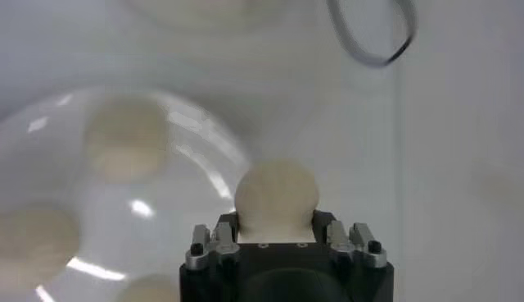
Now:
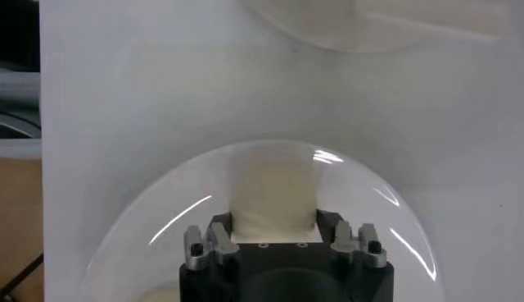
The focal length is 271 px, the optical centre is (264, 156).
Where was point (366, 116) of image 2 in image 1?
[214, 77]
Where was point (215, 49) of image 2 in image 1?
[84, 13]
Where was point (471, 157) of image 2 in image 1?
[296, 113]
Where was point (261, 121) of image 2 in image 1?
[125, 75]
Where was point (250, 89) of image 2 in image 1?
[115, 48]
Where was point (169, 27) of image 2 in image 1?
out of view
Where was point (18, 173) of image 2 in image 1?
out of view
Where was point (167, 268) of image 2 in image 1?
[33, 189]
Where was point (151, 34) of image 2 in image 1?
out of view
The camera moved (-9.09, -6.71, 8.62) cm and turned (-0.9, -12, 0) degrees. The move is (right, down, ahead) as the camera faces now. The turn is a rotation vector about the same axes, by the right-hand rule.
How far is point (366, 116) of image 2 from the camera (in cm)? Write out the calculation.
Match in image 1: (214, 77)
Lens distortion: small
Without the rotation = (214, 77) rotated by (0.9, 12, 0) degrees = (271, 74)
Shift in x = 271 - 366 = -95 px
Pixels from centre = 271 - 264 = 7 px
Depth = (focal length · move right - pixels from centre · move ahead) / shift = (271 · (-9.09) - 7 · 8.62) / (-95) = (-2463.39 - 60.34) / (-95) = -2523.73 / (-95) = 26.6 cm
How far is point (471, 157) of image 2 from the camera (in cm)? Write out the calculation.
Match in image 1: (296, 113)
Lens distortion: small
Without the rotation = (296, 113) rotated by (0.9, 12, 0) degrees = (356, 106)
Shift in x = 356 - 471 = -115 px
Pixels from centre = 356 - 264 = 92 px
Depth = (focal length · move right - pixels from centre · move ahead) / shift = (271 · (-9.09) - 92 · 8.62) / (-115) = (-2463.39 - 793.04) / (-115) = -3256.43 / (-115) = 28.3 cm
